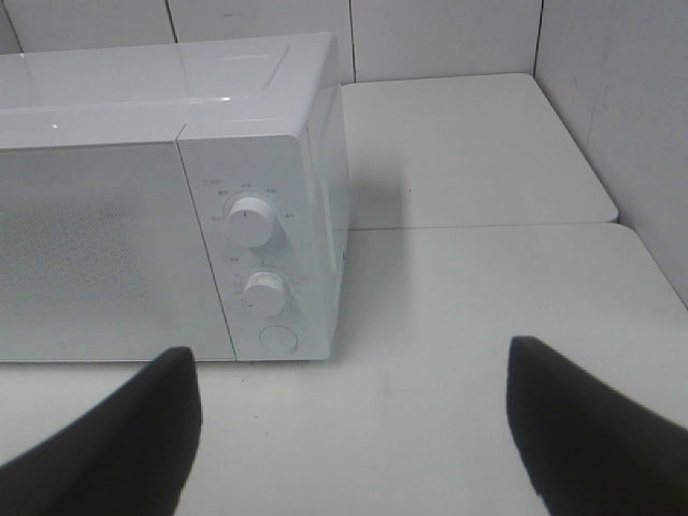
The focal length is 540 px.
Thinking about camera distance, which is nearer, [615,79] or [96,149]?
[96,149]

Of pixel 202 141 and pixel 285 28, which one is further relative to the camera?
pixel 285 28

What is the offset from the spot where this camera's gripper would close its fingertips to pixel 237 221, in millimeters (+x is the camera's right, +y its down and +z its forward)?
(-83, -44, 291)

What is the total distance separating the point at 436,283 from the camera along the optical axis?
0.62m

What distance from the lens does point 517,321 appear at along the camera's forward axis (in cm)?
56.5

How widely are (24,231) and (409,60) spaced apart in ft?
2.63

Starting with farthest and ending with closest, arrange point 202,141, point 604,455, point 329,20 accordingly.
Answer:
point 329,20 > point 202,141 > point 604,455

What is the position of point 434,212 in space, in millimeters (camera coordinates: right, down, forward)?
(124, -37, 741)

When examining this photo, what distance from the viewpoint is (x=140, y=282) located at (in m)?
0.47

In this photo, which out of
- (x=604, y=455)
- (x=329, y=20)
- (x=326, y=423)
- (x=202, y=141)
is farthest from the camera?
(x=329, y=20)

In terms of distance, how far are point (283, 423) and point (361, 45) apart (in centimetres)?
78.0

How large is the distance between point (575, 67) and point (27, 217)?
784 mm

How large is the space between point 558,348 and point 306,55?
382mm

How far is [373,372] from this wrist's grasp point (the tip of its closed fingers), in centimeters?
41.2

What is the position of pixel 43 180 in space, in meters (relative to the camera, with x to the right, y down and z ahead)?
(-0.231, -0.045, 0.417)

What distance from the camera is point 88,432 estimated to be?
7.6 centimetres

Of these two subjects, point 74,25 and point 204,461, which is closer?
point 204,461

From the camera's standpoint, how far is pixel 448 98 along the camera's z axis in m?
1.07

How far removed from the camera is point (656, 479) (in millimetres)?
73

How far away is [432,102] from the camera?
105.1 centimetres

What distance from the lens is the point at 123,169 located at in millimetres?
411

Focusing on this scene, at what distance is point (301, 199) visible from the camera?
41.3 cm

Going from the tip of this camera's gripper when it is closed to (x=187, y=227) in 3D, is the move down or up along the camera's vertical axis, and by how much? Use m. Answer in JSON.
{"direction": "up", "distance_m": 0.041}

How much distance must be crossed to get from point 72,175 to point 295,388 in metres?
0.27

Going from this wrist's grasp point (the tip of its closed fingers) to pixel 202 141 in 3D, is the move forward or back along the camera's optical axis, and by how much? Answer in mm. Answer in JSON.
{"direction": "forward", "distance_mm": 271}

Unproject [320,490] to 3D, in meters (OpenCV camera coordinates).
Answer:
(-0.019, 0.198, 0.427)

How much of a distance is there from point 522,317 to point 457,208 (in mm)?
220
